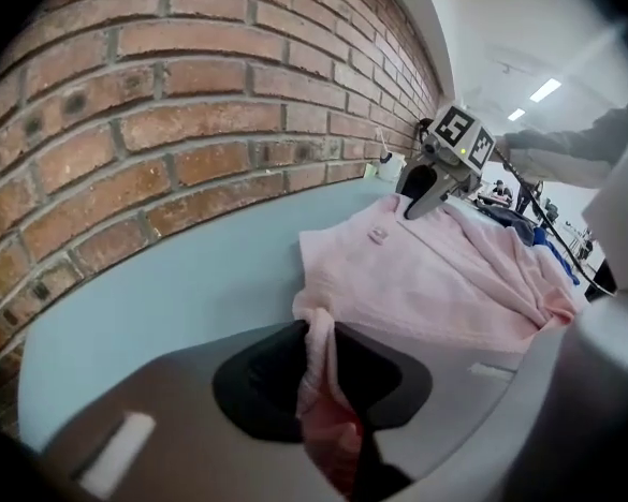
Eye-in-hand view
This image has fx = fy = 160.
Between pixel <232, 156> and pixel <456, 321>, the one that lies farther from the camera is pixel <232, 156>.
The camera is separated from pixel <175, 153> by 14.7 centimetres.
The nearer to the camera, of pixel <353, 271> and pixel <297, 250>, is pixel <353, 271>.
